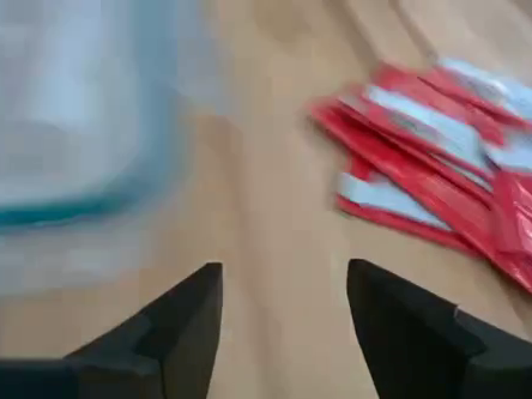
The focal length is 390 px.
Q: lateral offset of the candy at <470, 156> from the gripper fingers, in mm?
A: 109mm right.
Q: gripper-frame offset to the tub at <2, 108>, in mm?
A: 153mm left; 36mm up; 133mm forward.
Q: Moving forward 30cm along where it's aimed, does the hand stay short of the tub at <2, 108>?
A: No.
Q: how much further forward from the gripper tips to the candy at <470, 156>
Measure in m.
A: Approximately 0.115m.
